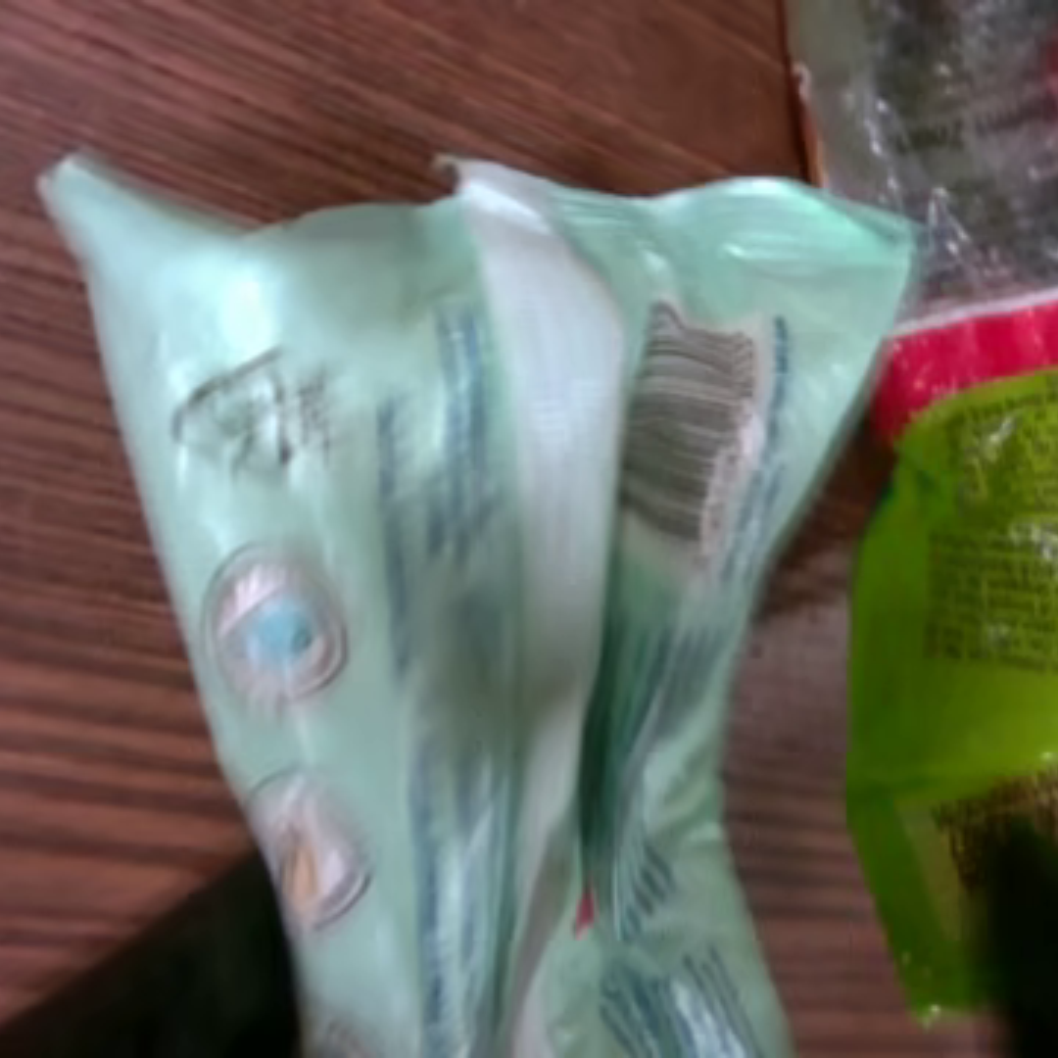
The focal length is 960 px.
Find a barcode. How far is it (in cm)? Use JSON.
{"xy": [689, 386], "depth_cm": 9.0}
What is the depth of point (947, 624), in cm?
11.3
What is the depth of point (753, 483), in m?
0.093
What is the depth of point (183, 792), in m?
0.115
